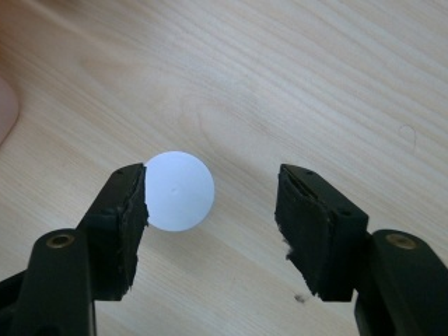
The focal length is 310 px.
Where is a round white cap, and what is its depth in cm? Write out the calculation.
Position in the image: (178, 191)
Opposite edges: (179, 151), (179, 230)
Apparent span = 230 - 151 = 79 px
Real span: about 3.9 cm
Distance from the camera = focal length * real span / apparent span = 310 * 3.9 / 79 = 15.3 cm
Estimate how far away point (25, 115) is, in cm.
20.6
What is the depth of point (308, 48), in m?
0.213
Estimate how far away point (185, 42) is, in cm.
21.2
